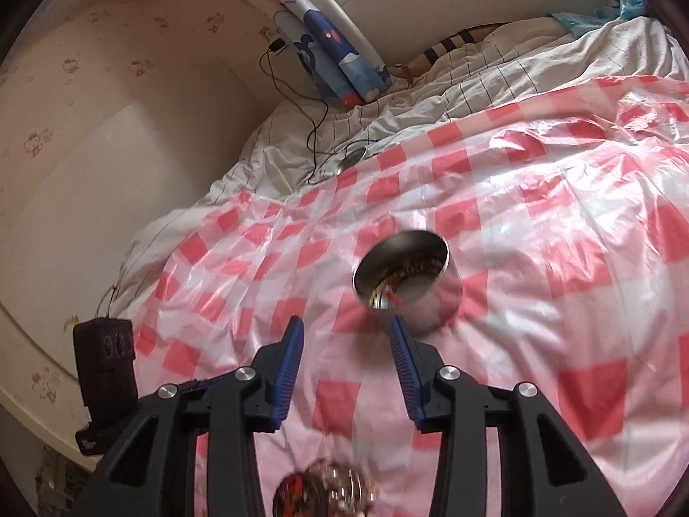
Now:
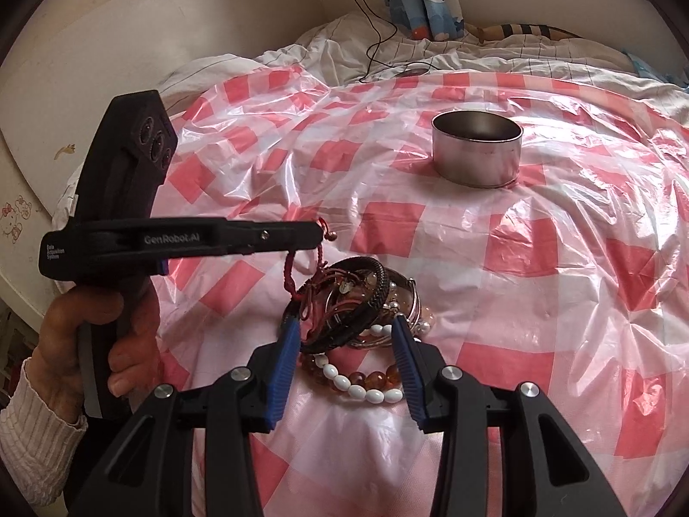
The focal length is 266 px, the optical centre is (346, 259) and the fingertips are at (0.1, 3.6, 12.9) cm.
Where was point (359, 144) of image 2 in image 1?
[305, 301]
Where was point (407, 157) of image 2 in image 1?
[346, 312]
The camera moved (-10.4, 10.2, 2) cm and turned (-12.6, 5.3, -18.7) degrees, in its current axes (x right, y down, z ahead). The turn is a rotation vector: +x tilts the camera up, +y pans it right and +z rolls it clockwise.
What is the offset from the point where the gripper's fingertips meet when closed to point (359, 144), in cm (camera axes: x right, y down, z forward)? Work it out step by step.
Same point in image 1: (305, 301)
Lens distortion: small
With the camera's turn undone = (305, 301) rotated by (12.6, -5.3, 18.7) degrees = (278, 224)
Shift in x = 278 - 359 = -81 px
Pixels from centre = 278 - 346 = -68 px
Depth = (focal length * move right - pixels from centre * move ahead) / shift = (266 * (-10.4) - (-68) * 2) / (-81) = (-2766.4 - (-136)) / (-81) = -2630.4 / (-81) = 32.5 cm
Right of the camera: about 1.8 cm
Down from the camera: about -15.0 cm
Offset = (right, down, depth) - fingertips = (1.8, -15.0, 32.5) - (0.1, 3.6, 12.9) = (1.7, -18.6, 19.6) cm
Would closing now pinch that exact spot? no
